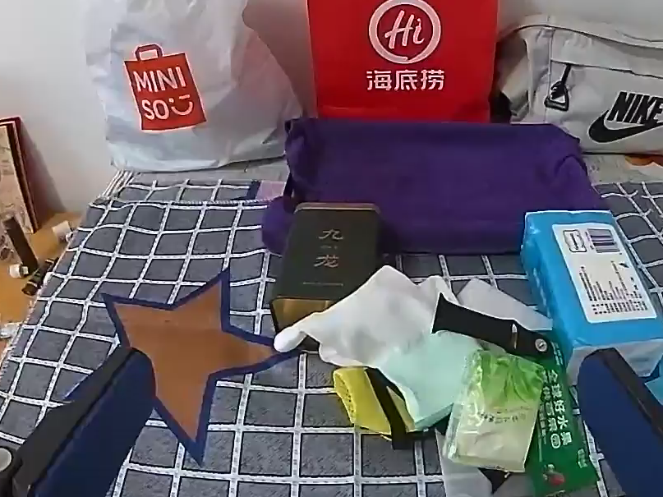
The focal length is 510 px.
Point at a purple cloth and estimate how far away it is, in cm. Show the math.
Location: (450, 187)
Edges: (287, 185), (593, 188)
Span in the image = sqrt((593 - 287)^2 + (188 - 185)^2) = 306 px
Real span: about 34.2 cm
Distance = focal length * real span / span in the image = 510 * 34.2 / 306 = 57.0 cm
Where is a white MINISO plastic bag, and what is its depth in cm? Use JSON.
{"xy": [191, 87], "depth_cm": 52.0}
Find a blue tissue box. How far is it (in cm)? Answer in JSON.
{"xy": [582, 273], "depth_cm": 38.6}
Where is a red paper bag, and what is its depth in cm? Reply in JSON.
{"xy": [400, 2], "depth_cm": 55.5}
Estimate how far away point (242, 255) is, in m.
0.492
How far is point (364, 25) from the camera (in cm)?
57.2
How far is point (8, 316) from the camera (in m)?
0.626
